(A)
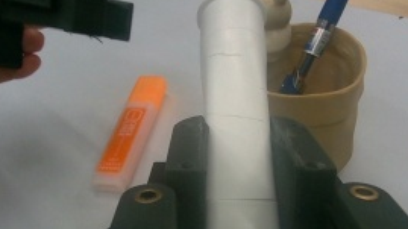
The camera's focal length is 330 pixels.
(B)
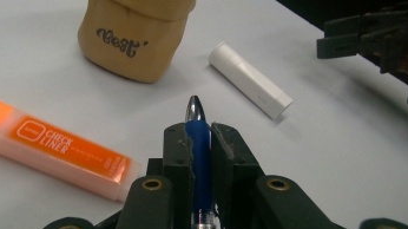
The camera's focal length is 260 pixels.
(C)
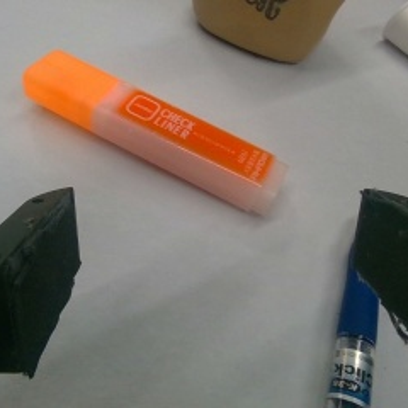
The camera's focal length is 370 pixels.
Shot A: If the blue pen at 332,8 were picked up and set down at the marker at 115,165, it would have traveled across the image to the left.
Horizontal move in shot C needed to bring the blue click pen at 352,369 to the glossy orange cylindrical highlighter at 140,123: left.
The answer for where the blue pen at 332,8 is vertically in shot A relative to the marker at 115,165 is up.
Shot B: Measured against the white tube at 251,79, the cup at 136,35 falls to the left in the image.
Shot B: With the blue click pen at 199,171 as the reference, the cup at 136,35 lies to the left in the picture.
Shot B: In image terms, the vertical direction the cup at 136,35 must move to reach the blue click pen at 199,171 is down.
